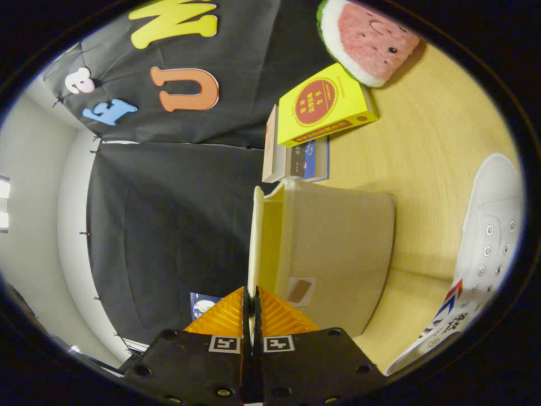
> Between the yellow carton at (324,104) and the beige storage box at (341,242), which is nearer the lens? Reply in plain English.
The beige storage box is closer.
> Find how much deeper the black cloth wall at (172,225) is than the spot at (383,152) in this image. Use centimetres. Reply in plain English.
The black cloth wall at (172,225) is farther by 62.5 cm.
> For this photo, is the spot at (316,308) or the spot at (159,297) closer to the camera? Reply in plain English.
That's the spot at (316,308).
